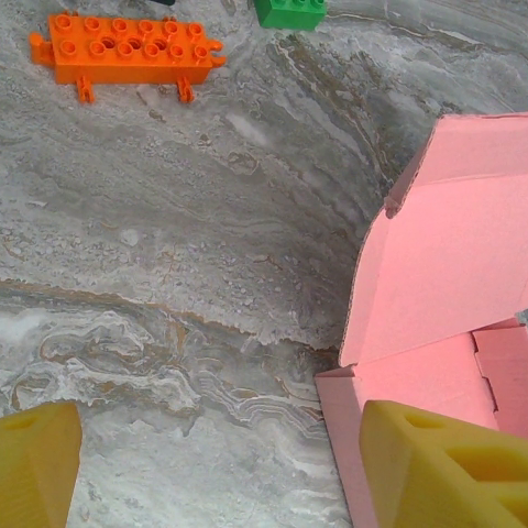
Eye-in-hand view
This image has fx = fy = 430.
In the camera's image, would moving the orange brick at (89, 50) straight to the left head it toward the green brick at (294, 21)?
No
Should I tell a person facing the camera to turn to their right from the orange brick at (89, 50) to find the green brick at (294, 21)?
No
